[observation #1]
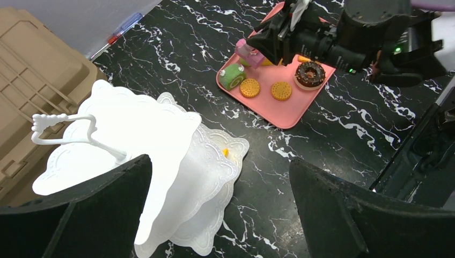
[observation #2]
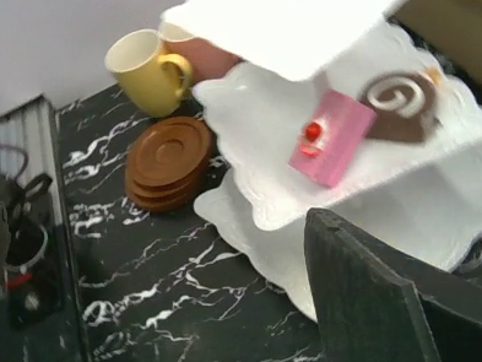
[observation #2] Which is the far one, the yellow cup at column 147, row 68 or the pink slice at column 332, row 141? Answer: The yellow cup.
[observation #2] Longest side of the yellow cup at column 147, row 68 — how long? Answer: 11.7 cm.
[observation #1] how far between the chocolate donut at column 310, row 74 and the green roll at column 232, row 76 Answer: 18.6 cm.
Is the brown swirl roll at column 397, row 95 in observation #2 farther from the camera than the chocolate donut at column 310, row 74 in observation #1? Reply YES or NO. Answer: NO.
